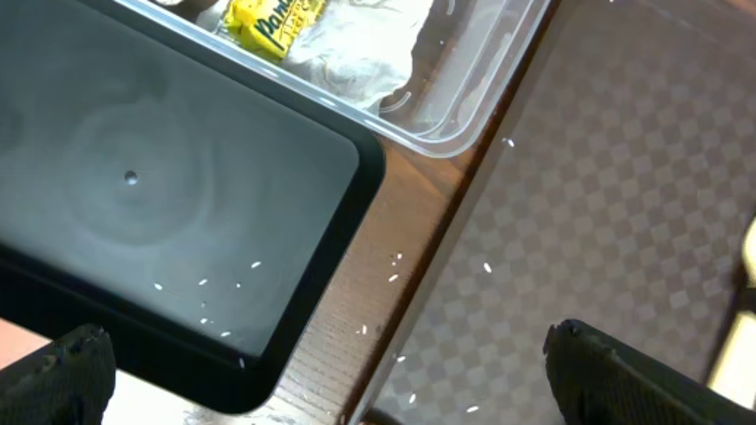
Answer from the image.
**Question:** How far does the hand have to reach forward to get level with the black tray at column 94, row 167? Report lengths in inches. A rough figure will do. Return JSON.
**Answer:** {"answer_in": 8}

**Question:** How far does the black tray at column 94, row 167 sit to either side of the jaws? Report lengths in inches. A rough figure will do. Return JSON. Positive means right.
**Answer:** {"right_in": -6}

